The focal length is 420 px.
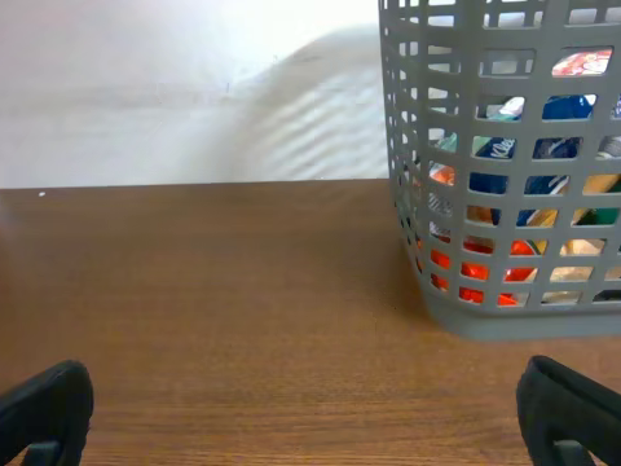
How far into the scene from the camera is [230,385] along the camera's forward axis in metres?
0.306

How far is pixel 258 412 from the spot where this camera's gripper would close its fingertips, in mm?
211

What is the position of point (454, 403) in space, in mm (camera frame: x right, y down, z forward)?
(97, 114, 280)

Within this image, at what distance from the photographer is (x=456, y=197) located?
26.2cm

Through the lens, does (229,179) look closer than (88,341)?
No

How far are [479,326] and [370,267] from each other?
12.9 cm

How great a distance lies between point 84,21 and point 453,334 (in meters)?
0.576

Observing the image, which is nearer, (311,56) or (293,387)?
(293,387)

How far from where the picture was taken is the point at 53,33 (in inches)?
21.63

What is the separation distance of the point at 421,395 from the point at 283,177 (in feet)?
1.344

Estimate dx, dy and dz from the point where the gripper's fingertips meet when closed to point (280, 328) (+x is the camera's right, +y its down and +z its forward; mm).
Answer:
(-26, 46, 260)

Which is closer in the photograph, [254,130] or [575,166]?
[575,166]

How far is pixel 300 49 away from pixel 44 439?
53.8 centimetres

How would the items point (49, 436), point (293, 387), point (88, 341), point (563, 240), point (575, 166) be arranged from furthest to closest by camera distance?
point (88, 341) > point (293, 387) > point (563, 240) > point (575, 166) > point (49, 436)

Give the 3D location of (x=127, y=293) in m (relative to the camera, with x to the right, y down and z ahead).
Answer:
(-0.179, 0.059, 0.410)

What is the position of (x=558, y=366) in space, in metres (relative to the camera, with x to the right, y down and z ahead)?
(0.051, 0.027, 0.085)

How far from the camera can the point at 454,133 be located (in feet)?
0.848

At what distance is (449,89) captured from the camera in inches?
9.15

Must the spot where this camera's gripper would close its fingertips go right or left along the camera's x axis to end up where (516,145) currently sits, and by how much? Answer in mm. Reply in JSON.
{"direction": "right", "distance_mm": 113}

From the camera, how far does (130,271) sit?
444 mm

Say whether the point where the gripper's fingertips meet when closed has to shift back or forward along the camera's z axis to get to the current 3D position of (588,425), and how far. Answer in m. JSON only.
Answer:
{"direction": "back", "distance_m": 0.024}

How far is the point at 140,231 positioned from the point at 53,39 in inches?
11.25

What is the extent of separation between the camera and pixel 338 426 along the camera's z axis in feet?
0.890

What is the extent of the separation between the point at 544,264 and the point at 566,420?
225 millimetres

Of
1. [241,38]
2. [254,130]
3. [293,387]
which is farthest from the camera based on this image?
[254,130]

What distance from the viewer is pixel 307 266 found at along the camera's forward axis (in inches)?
16.97

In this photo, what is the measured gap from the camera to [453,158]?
251 millimetres
